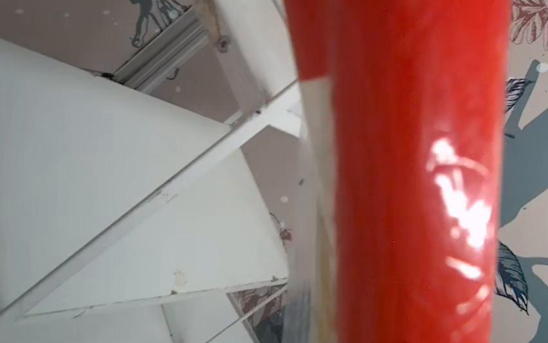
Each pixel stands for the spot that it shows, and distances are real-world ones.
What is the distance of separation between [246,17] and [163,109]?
28.6 cm

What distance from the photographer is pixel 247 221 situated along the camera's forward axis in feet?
1.589

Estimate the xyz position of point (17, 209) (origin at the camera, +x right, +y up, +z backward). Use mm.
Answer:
(-139, -19, -303)

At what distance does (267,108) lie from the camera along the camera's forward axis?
0.193 m

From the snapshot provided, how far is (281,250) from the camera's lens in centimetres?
50.5

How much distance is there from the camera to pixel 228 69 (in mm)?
205

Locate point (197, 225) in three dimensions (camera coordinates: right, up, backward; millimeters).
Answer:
(-60, -43, -417)

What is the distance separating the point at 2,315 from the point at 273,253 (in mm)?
267

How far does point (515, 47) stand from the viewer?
1.742 ft

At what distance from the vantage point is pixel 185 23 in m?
0.740

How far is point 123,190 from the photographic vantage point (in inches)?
14.82

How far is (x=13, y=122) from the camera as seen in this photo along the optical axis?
337 mm

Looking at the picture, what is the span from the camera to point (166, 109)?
48.8 cm

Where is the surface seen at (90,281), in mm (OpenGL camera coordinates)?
(-104, -61, -311)

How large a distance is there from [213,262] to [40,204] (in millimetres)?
138
